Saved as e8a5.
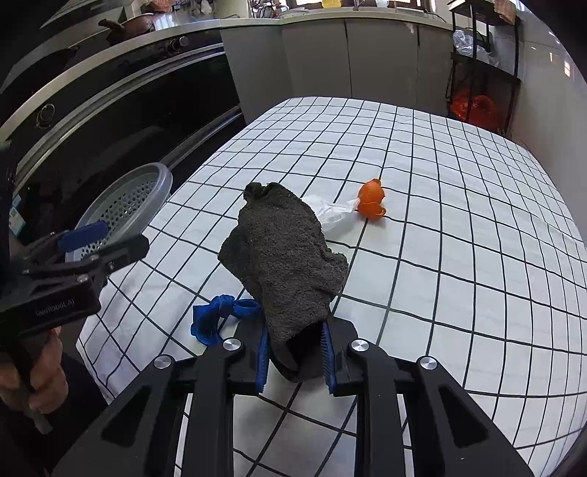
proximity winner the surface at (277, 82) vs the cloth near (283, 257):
The cloth near (283, 257).
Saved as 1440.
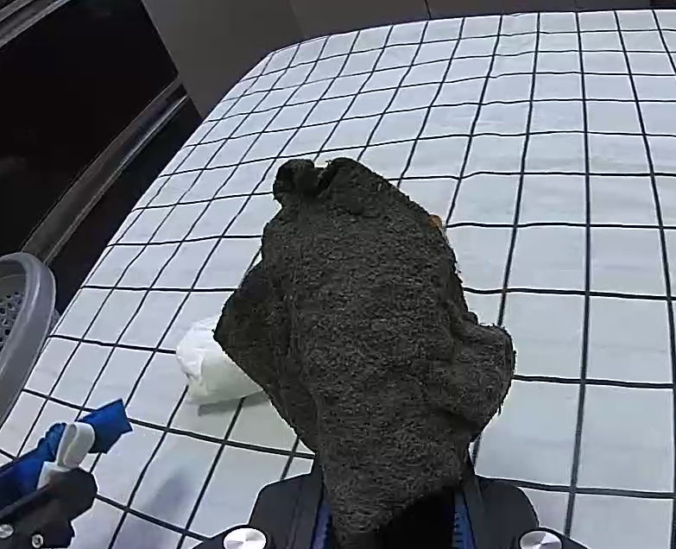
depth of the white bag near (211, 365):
0.241 m.
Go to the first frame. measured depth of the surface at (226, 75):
0.644 m.
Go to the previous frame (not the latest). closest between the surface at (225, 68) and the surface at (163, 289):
The surface at (163, 289).
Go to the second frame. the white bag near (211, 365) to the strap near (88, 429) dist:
0.071 m.
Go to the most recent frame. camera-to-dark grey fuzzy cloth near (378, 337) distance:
0.099 m.
